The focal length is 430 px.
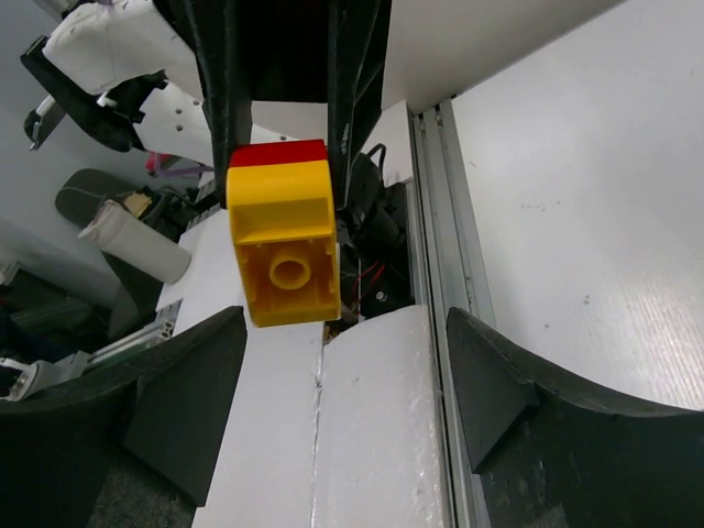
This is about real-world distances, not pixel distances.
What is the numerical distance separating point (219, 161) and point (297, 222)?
0.133 ft

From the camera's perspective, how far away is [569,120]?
49.3 centimetres

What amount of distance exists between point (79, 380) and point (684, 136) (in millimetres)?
497

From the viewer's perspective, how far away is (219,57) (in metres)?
0.145

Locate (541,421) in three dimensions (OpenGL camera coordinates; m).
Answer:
(0.030, -0.026, -0.070)

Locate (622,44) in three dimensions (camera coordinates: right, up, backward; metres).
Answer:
(0.309, 0.257, -0.506)

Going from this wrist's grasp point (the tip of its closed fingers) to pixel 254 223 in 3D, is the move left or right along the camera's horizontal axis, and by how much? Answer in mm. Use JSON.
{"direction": "left", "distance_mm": 27}

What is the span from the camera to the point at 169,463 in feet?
0.297

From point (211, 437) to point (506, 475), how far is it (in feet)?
0.247

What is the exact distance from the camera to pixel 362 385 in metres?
0.464

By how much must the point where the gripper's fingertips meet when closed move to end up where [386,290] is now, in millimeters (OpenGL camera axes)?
(36, -16, -362)

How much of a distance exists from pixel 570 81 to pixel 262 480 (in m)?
0.595

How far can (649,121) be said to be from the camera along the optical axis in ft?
1.407

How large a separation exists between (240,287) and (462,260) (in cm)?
39.2

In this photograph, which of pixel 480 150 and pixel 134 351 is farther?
pixel 134 351

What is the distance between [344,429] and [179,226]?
239.2cm

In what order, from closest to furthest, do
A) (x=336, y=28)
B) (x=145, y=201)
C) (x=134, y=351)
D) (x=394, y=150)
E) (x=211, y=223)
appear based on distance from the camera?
(x=336, y=28) < (x=394, y=150) < (x=134, y=351) < (x=211, y=223) < (x=145, y=201)

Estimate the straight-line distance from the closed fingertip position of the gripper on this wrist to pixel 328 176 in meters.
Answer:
0.048

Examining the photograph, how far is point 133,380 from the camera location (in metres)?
0.082

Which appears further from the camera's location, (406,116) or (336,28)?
(406,116)

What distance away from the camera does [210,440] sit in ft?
0.375

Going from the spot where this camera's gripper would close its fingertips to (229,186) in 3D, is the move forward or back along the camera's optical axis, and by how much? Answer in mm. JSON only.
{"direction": "back", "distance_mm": 18}

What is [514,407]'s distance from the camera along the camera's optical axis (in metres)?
0.083

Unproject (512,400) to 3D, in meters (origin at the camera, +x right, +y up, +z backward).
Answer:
(0.029, -0.027, -0.084)

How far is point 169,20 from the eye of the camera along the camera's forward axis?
0.984ft

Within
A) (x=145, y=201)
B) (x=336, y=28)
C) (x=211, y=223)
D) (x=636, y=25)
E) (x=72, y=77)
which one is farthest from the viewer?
(x=145, y=201)
